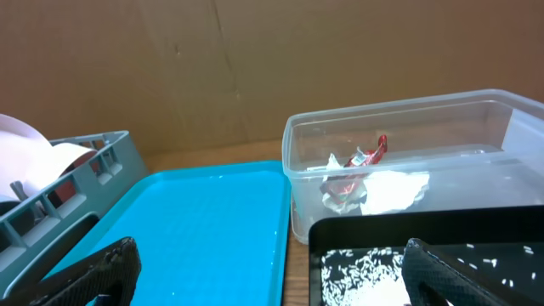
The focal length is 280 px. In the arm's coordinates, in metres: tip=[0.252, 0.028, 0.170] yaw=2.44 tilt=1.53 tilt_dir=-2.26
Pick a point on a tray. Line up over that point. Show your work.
Tray: at (204, 229)
Where the gripper would land: below the image
Offset right in the image ~ -0.126 m
Offset up in the image ~ 0.228 m
Image right, in the arm's axes = (cos(yaw), sin(yaw)) = (cos(2.44), sin(2.44)) = (-0.764, 0.645)
Image up, in the arm's axes = (-sin(yaw), cos(yaw)) = (-0.645, -0.764)
Move = offset right * image right + offset up * image up = -0.126 * (-0.764, 0.645) + 0.228 * (-0.645, -0.764) = (-0.051, -0.255) m
New position = tip + move = (0.252, 0.028) + (-0.051, -0.255) = (0.201, -0.227) m
Distance to move = sqrt((-0.051)**2 + (-0.255)**2) = 0.260 m
Lined up before the move (within 0.02 m)? 0.260 >= 0.02, so no
